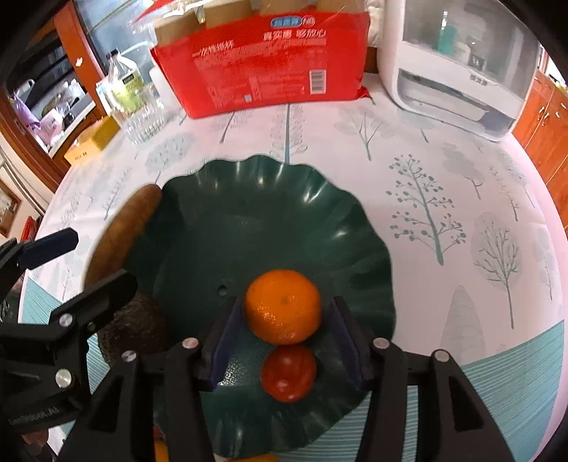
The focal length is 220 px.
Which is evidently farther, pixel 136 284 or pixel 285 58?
pixel 285 58

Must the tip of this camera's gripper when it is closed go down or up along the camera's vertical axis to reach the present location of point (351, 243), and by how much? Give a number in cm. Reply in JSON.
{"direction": "up", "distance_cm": 3.7}

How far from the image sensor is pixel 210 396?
0.123m

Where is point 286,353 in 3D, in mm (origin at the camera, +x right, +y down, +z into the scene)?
(1, 63, 114)

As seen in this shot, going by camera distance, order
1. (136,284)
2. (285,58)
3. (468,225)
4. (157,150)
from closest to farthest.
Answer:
1. (136,284)
2. (468,225)
3. (285,58)
4. (157,150)

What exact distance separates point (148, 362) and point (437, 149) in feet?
1.099

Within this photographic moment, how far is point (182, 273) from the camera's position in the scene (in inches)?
6.56

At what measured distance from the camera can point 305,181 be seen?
0.171 metres

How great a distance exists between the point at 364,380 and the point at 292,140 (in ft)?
0.790

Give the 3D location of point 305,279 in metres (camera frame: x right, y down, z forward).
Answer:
(0.012, 0.021, 0.125)

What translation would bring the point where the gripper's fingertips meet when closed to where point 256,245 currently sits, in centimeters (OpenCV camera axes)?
(-2.3, -3.6, 4.1)

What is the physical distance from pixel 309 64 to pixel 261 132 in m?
0.115

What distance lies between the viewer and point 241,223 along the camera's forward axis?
0.180 metres

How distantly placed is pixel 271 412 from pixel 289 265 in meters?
0.108

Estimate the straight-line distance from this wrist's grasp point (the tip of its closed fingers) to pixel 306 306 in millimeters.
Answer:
18

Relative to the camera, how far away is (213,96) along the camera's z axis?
24.8cm

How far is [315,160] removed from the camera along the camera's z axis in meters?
0.213

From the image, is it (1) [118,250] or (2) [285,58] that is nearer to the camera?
(1) [118,250]

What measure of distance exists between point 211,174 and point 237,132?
10.2 centimetres

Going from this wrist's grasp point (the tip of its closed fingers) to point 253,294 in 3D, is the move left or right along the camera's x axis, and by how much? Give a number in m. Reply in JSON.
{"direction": "left", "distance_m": 0.019}

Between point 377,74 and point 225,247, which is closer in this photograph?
point 225,247

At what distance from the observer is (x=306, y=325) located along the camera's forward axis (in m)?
0.114

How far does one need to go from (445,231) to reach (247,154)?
224 mm

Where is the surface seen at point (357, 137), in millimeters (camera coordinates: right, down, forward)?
(86, -127, 225)

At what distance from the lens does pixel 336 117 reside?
247 millimetres

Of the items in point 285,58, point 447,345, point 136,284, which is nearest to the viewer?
point 136,284

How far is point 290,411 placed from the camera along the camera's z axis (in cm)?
10.9
